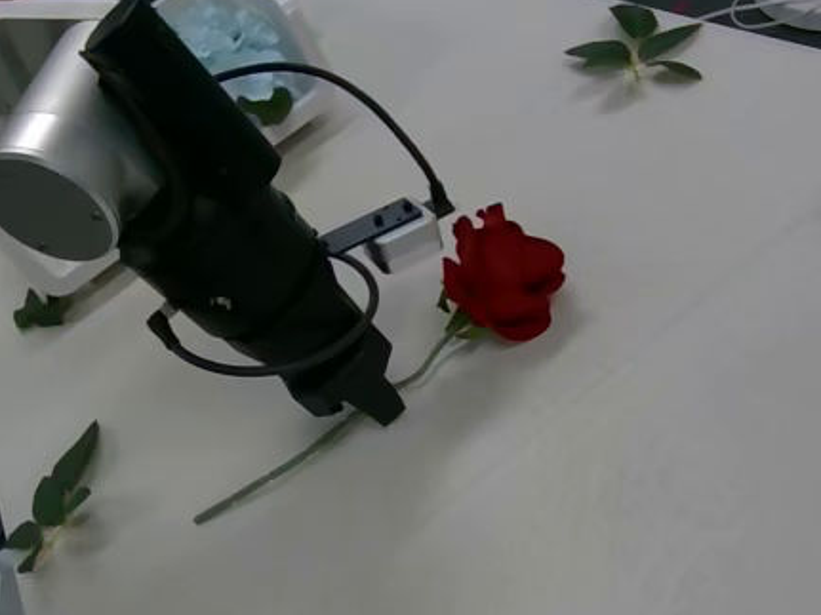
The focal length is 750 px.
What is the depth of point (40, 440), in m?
0.667
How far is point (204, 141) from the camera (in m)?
0.353
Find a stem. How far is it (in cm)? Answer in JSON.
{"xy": [425, 366], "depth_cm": 52.6}
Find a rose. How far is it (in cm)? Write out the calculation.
Position in the image: (507, 280)
Opposite edges: (455, 240), (549, 311)
Apparent size = sqrt((549 - 455)^2 + (311 - 240)^2) = 118 px
Physical size ≈ 7.9 cm
Distance = focal length * physical size / apparent size = 750 * 7.9 / 118 = 50.2 cm
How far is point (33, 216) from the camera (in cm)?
33.9
